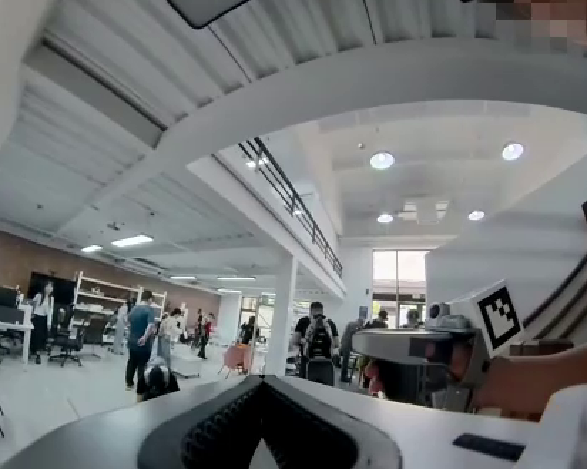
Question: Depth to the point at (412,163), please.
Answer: 5.31 metres.

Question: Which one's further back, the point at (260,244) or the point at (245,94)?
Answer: The point at (260,244).

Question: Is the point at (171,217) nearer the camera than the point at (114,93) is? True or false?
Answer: False.

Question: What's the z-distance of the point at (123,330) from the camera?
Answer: 4.09 metres.

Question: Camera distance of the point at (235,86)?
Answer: 1.24 metres.

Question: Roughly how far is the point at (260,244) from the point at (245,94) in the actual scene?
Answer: 2.50 metres.

